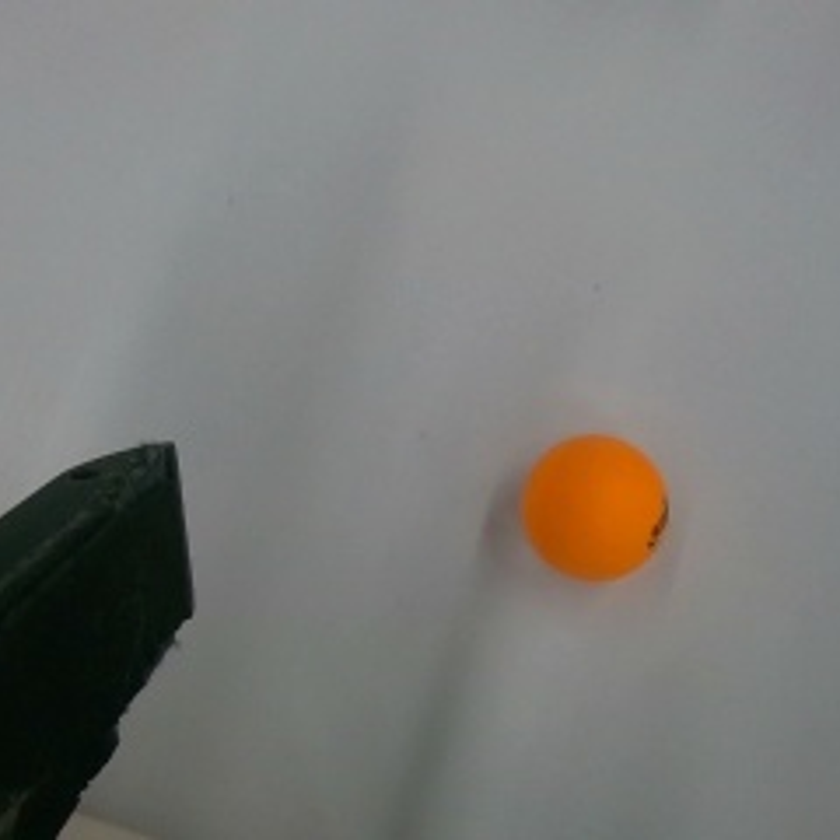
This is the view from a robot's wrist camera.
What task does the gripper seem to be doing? It seems to be moving in to pick up a small ball.
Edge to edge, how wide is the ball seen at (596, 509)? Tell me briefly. Around 0.039 meters across.
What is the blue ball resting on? The ball is orange, on a pale grey surface.
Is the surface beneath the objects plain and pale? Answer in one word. Yes
